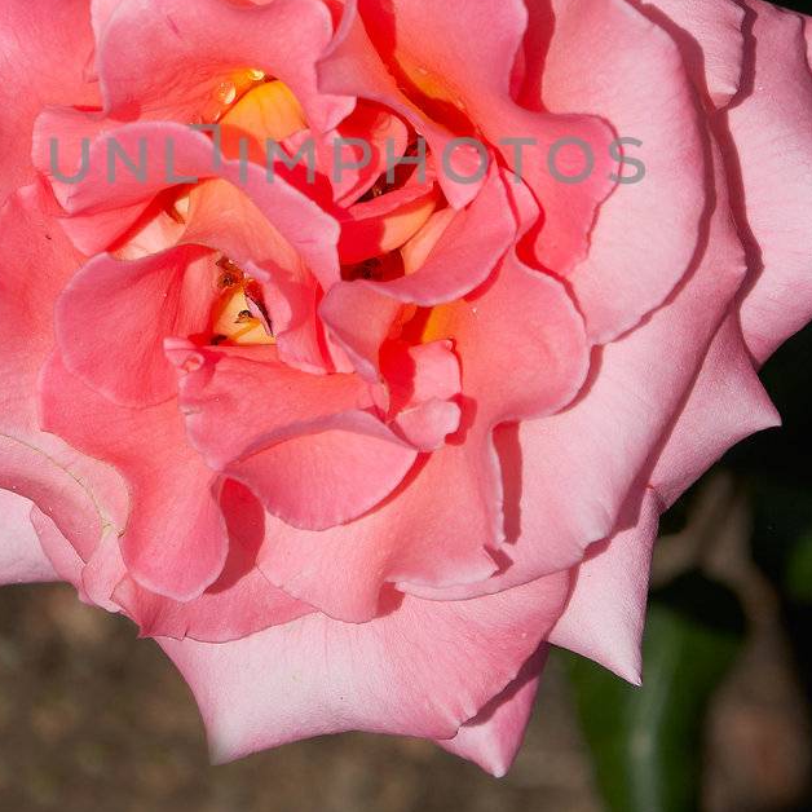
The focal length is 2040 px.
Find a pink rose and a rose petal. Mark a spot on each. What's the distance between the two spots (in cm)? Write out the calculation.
Pink rose: pixel (304, 272), depth ≈ 18.5 cm
Rose petal: pixel (366, 670), depth ≈ 19.6 cm
Difference across the image ≈ 3.9 cm
Depth difference = 19.6 - 18.5 = 1.1 cm
Distance = √(difference across the image² + depth difference²) = √(3.9² + 1.1²) = 4.1 cm
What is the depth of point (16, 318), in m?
0.189
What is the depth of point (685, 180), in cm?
17.0
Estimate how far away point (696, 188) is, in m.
0.171
